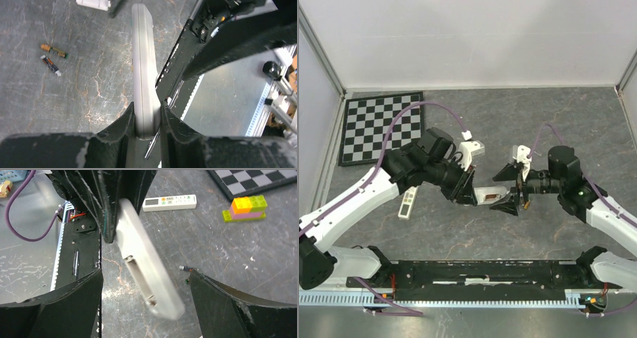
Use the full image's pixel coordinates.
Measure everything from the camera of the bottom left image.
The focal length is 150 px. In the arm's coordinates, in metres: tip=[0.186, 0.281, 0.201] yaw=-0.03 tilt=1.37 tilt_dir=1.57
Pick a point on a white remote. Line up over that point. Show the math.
White remote: at (169, 202)
Going straight down, the gripper lands at: (146, 271)
Error right in the picture ≈ 0.038 m
Error up in the picture ≈ 0.263 m
Picture right, in the arm's axes = (cos(yaw), sin(yaw)) = (cos(-0.03), sin(-0.03)) = (1.000, -0.030)
Picture up, in the arm's axes = (-sin(yaw), cos(yaw)) = (0.030, 1.000)
Move = error right × picture right + error up × picture up = 0.038 × (1.000, -0.030) + 0.263 × (0.030, 1.000) = (0.046, 0.262) m
New position = tip + move = (0.186, 0.281) + (0.046, 0.262) = (0.232, 0.543) m
Length of the move = √(0.046² + 0.262²) = 0.266 m
Lined up before the move (within 0.02 m)? 0.266 ≥ 0.02, so no
